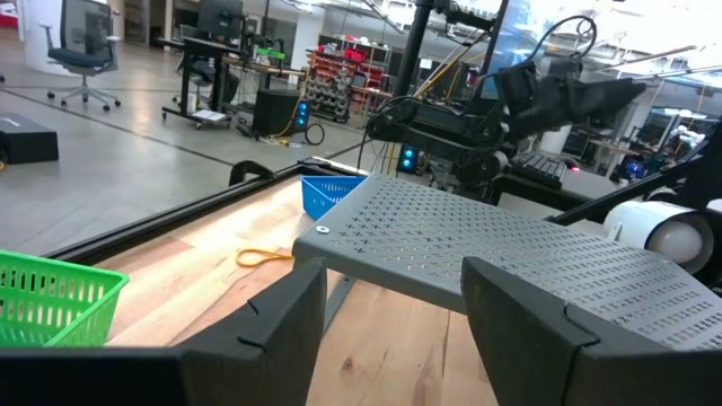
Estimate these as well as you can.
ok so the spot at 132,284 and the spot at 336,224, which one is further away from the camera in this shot the spot at 132,284
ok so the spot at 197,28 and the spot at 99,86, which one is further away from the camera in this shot the spot at 99,86
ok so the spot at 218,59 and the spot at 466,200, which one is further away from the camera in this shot the spot at 218,59
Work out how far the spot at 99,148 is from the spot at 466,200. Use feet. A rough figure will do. 11 feet
